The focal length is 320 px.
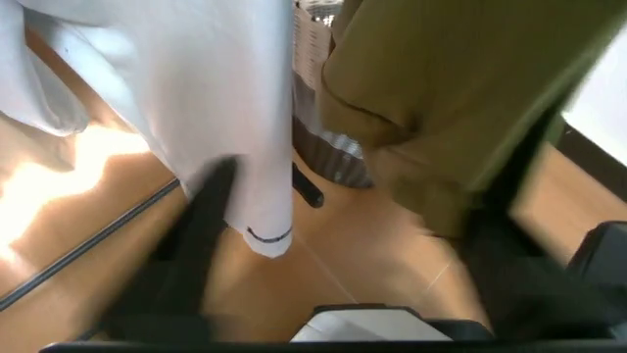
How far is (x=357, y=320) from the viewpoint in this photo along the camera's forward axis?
1.573ft

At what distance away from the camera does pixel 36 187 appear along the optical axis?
72.4 cm

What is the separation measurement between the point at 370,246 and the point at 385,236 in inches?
1.91

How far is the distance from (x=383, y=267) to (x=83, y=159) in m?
0.779

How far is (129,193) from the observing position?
75.8 cm

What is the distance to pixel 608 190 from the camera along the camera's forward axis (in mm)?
930

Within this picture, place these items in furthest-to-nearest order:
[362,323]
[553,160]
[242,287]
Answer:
1. [553,160]
2. [242,287]
3. [362,323]

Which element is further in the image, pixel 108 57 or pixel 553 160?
pixel 553 160

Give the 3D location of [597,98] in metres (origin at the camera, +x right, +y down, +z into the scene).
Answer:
(0.787, -0.211, 0.848)

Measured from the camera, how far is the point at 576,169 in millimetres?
954

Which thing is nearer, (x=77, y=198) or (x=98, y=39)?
(x=98, y=39)

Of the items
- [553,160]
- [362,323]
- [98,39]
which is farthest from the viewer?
[553,160]

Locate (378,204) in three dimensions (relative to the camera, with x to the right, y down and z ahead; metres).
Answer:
(0.184, 0.075, 0.837)

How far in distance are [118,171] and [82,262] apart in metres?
0.223

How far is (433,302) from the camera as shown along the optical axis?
74.9 centimetres

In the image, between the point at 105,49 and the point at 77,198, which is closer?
the point at 105,49

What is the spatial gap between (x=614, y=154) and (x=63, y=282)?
1439 mm

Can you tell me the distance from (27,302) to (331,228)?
66.0cm

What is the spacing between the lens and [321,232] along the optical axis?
785 mm

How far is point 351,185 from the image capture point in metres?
0.838

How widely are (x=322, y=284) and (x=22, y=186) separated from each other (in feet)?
2.354

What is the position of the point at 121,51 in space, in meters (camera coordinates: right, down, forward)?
(-0.176, -0.118, 0.296)

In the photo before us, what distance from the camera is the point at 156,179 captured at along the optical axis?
2.558ft
